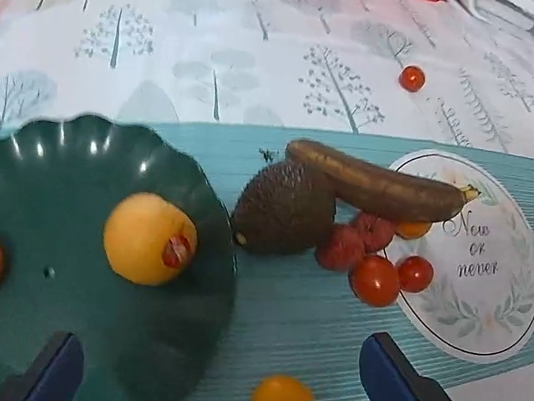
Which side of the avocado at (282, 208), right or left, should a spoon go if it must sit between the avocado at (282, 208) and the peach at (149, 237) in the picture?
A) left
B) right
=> A)
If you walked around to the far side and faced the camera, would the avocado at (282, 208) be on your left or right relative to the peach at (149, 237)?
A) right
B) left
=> B)
